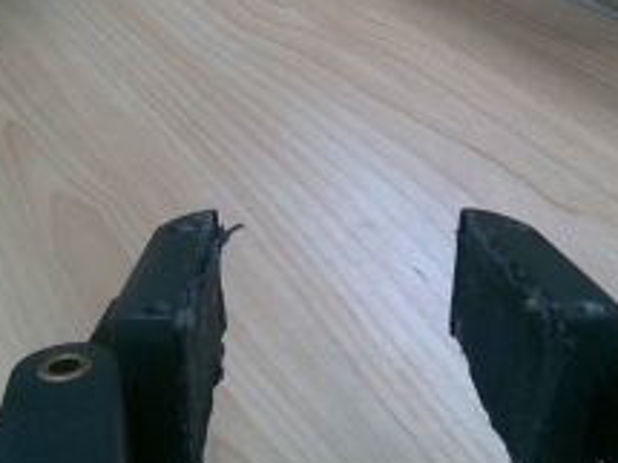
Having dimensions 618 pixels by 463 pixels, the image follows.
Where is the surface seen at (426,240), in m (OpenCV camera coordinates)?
(0.038, 0.003, 0.202)

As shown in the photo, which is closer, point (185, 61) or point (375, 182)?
point (375, 182)

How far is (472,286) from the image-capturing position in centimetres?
9.8

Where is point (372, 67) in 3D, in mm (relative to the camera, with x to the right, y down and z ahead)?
(25, -64, 246)

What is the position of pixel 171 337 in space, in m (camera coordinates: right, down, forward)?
(-0.016, 0.012, 0.072)

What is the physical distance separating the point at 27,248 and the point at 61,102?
7.8 cm

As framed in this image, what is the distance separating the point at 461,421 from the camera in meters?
0.171

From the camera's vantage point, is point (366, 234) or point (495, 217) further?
point (366, 234)

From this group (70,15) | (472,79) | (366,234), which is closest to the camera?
(366,234)

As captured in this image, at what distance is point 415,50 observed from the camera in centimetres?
24.5

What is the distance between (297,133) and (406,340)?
3.66 inches

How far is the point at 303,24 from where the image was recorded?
26.9 cm

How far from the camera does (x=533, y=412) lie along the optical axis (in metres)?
0.079

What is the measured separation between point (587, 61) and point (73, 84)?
21.8cm

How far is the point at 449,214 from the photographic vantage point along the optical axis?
0.672 ft

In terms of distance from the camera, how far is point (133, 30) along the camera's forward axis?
0.973ft

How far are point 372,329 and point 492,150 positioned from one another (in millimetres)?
75

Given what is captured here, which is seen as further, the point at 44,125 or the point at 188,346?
the point at 44,125

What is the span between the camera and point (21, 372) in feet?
0.226

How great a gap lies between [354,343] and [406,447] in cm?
3.4

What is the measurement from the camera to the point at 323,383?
0.186 meters

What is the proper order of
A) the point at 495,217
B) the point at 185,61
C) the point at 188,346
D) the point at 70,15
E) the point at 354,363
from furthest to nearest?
1. the point at 70,15
2. the point at 185,61
3. the point at 354,363
4. the point at 495,217
5. the point at 188,346

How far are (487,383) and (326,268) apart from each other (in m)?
0.114
